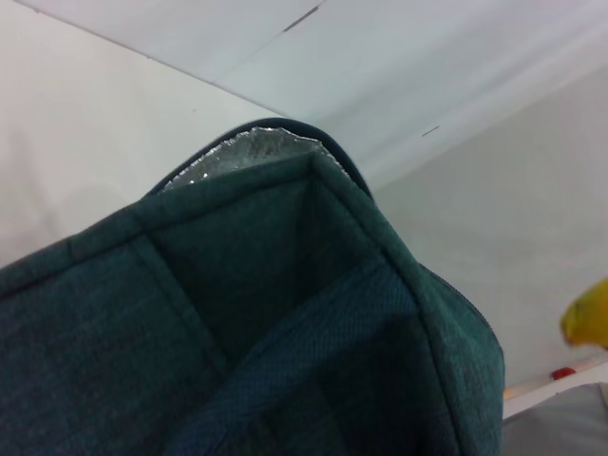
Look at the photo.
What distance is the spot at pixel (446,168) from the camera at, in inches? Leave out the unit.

56.9

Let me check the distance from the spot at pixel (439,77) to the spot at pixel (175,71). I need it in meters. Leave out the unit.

0.491

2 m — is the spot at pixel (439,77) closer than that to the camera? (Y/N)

Y

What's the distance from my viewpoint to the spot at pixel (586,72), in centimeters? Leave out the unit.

132.2

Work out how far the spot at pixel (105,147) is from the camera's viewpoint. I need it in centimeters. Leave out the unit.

41.1

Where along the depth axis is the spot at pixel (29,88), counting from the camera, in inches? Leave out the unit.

14.6

